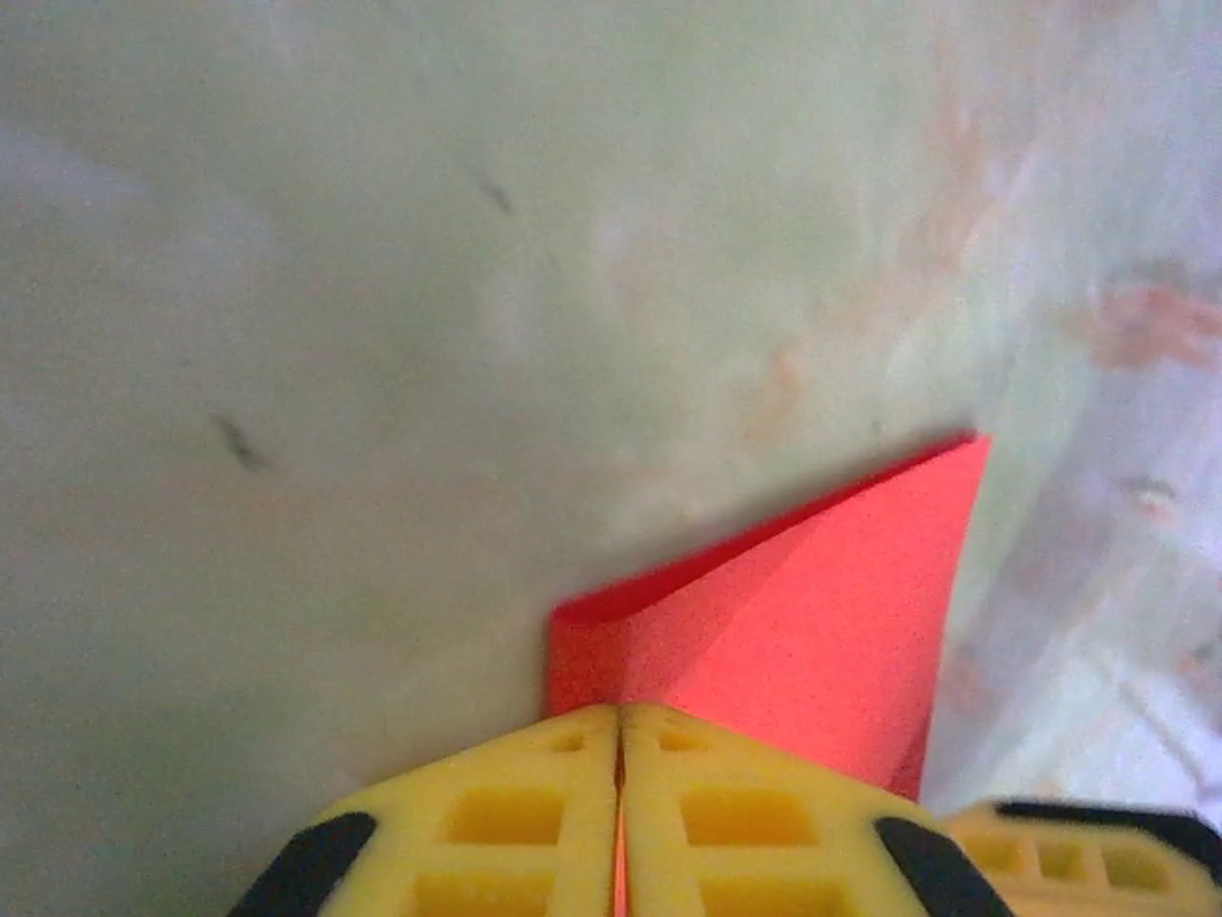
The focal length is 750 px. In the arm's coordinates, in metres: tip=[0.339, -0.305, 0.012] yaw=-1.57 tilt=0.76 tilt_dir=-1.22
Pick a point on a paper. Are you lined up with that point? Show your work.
Paper: at (823, 612)
Going straight down, the gripper lands at: (619, 692)
Gap right in the picture ≈ 0.042 m
Gap up in the picture ≈ -0.002 m
Picture right, in the arm's axes = (cos(yaw), sin(yaw)) = (cos(-1.57), sin(-1.57)) = (0.001, -1.000)
Picture up, in the arm's axes = (-sin(yaw), cos(yaw)) = (1.000, 0.001)
Move = gap right × picture right + gap up × picture up = 0.042 × (0.001, -1.000) + (-0.002) × (1.000, 0.001) = (-0.002, -0.042) m
Goal = tip + move = (0.339, -0.305) + (-0.002, -0.042) = (0.337, -0.347) m
Length of the move = √((-0.002)² + (-0.042)²) = 0.042 m
Lined up (within 0.02 m)? 0.042 ≥ 0.02, so no
